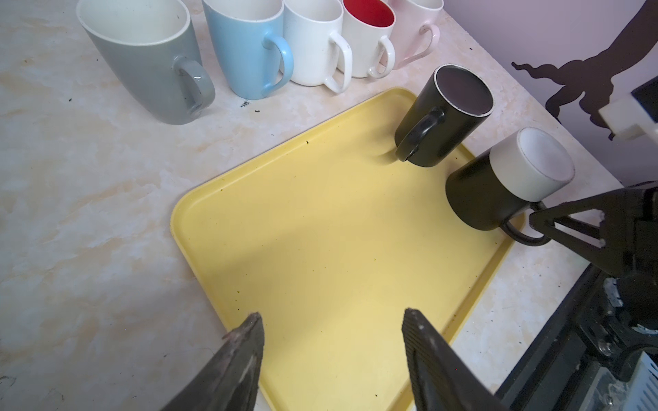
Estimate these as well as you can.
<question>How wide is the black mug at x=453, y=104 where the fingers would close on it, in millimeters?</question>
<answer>72 millimeters</answer>
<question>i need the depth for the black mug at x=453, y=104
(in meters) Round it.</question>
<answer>0.25 meters</answer>
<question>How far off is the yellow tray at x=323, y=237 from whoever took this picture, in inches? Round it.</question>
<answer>10 inches</answer>
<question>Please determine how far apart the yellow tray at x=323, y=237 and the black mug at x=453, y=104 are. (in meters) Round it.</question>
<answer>0.20 meters</answer>
